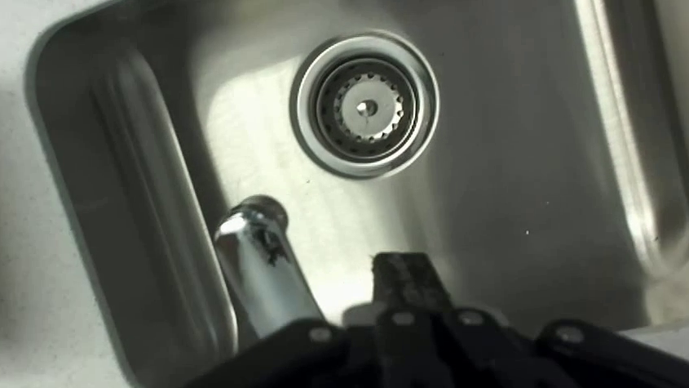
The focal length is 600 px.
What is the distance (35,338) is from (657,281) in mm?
445

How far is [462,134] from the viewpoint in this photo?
1.621 feet

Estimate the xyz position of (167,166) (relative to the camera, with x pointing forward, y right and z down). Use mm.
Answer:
(503, -152, -24)

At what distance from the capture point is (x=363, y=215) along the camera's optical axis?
52.0 cm

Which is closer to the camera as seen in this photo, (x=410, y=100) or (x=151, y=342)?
(x=151, y=342)

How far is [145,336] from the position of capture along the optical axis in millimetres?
444

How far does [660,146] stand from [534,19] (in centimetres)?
12.6

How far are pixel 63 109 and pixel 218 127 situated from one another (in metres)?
0.137

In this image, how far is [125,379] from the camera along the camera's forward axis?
0.397m

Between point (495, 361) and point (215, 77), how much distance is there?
441mm

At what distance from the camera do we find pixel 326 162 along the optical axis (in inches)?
20.36

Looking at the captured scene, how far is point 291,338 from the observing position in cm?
11.7

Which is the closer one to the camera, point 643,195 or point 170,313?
point 643,195

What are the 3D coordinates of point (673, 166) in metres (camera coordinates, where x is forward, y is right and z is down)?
(0.438, 0.226, -0.019)

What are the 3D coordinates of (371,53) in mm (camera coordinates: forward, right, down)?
(498, 21, -115)

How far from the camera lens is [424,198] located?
1.673ft

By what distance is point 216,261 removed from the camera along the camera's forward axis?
1.694 feet

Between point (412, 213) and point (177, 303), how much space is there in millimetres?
216

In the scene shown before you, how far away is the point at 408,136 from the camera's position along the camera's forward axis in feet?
1.661

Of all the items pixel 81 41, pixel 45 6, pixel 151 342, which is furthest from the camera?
pixel 151 342

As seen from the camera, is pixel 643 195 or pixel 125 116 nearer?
pixel 643 195

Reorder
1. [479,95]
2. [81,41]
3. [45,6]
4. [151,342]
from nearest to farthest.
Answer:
[45,6] < [81,41] < [151,342] < [479,95]

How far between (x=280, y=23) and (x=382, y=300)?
389 millimetres
